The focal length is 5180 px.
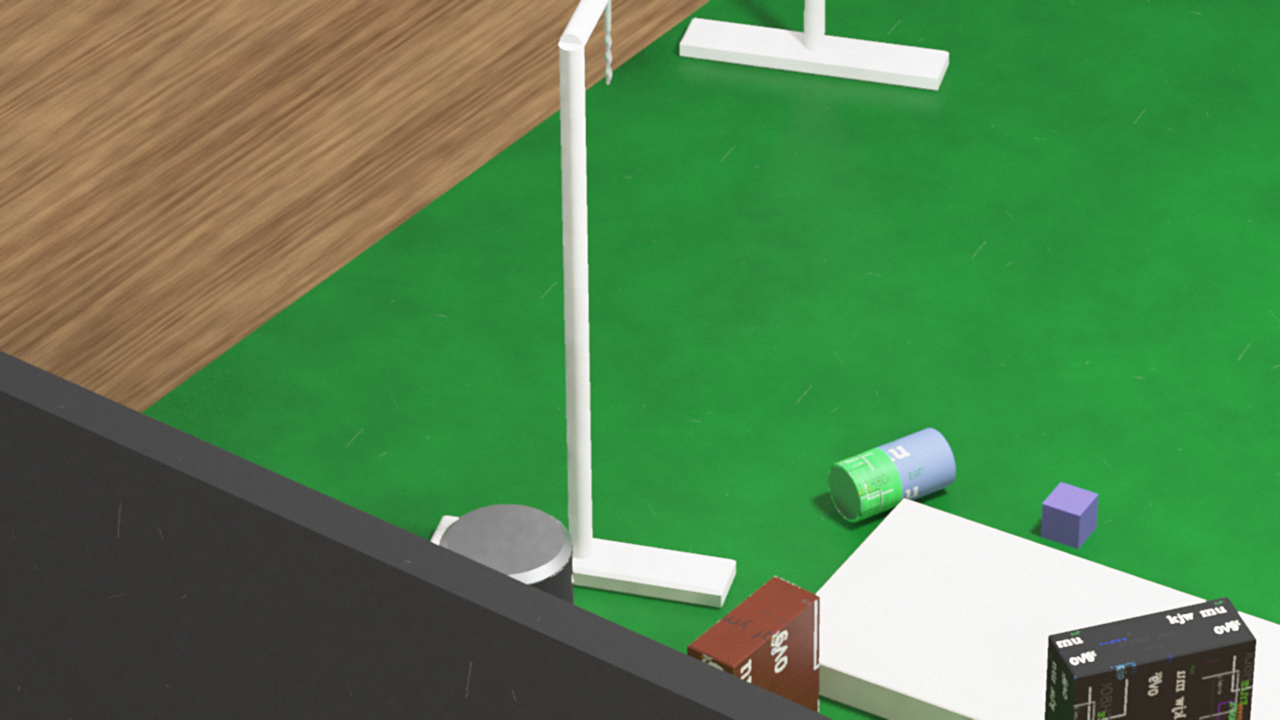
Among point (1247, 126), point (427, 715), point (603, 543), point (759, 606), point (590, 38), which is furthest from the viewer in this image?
point (590, 38)

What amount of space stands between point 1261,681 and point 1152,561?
13.8 centimetres

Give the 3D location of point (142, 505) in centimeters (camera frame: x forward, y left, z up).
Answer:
(196.6, 18.9, -5.5)

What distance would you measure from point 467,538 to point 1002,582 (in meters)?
0.30

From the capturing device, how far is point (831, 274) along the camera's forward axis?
9.682ft

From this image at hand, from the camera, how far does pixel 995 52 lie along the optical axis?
123.92 inches

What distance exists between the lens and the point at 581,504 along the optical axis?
2.69 m

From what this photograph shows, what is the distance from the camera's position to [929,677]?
2614mm

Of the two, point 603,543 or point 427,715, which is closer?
point 427,715

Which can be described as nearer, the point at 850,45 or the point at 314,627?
the point at 314,627

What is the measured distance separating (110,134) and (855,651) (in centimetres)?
171.6

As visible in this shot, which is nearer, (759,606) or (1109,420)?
(759,606)

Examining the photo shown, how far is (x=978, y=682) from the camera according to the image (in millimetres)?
2610

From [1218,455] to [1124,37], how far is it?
435 millimetres

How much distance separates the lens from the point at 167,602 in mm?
1986

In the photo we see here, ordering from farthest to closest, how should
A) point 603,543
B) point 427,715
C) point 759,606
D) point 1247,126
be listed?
point 1247,126 → point 603,543 → point 759,606 → point 427,715

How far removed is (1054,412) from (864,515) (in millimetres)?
153

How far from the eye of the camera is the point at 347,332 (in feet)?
9.54

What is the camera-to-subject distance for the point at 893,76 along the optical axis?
3112mm

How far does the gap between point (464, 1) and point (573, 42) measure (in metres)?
1.86

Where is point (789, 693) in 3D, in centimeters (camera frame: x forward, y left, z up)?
(257.6, -7.4, -16.6)

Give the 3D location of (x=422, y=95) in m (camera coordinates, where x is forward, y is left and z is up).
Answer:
(4.271, 0.179, 0.218)

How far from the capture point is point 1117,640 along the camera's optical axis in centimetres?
236.2
